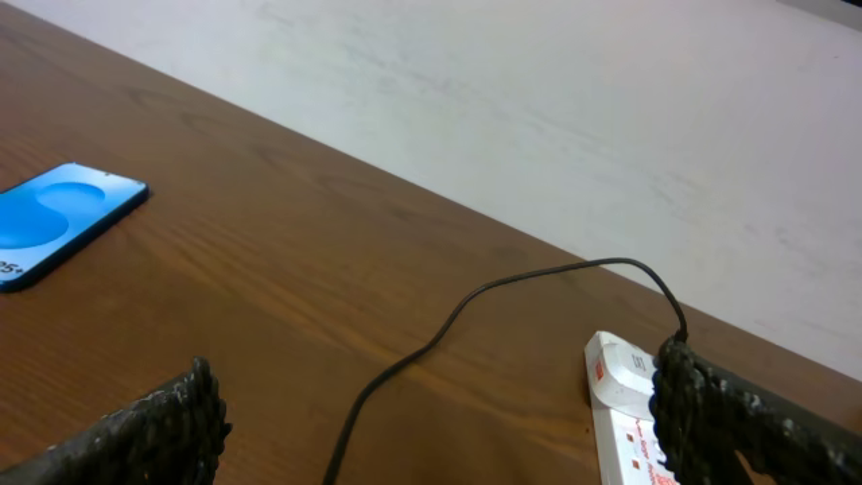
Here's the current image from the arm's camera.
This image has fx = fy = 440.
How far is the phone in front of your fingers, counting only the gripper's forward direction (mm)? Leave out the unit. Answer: 255
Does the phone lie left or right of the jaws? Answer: left
